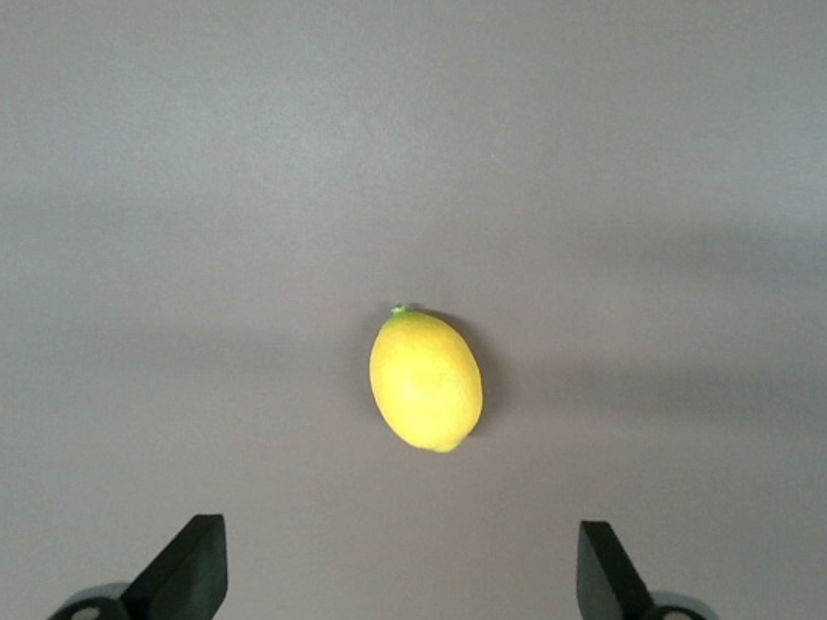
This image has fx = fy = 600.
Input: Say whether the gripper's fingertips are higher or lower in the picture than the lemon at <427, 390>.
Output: Lower.
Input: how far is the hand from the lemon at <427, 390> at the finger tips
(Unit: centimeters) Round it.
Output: 19 cm.
